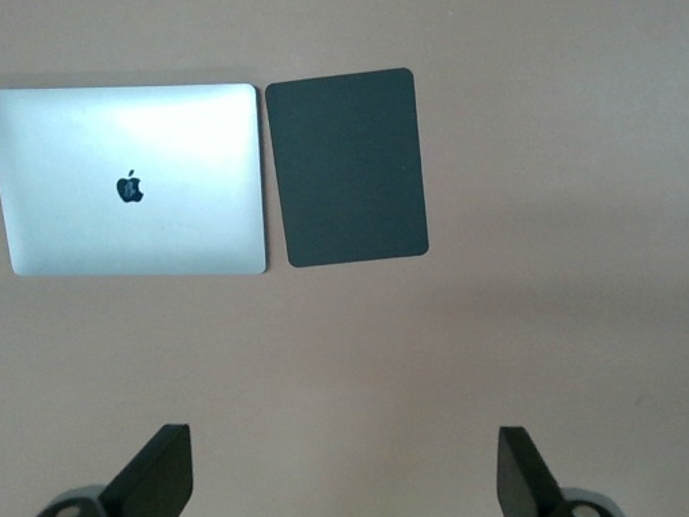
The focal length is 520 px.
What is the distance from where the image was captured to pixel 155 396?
2.187 feet

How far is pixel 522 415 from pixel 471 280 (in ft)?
0.61

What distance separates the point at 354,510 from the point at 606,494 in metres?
0.33

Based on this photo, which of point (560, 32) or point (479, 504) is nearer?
point (560, 32)

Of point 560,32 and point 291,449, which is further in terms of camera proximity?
point 291,449

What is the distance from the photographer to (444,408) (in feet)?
2.10

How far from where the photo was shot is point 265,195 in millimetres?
603

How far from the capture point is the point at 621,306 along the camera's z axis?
1.959ft

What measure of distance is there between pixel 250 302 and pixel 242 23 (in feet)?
1.02

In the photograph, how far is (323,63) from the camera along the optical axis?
1.864 feet

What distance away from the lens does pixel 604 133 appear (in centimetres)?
55.9

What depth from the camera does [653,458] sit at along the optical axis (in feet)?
2.08

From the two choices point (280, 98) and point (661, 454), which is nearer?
point (280, 98)

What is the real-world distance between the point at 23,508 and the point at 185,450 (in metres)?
0.73

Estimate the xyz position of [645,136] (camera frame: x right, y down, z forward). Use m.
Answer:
(0.334, -0.135, 0.556)

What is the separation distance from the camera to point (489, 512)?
0.67m

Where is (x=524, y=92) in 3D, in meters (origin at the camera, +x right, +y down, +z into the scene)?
(0.197, -0.182, 0.557)
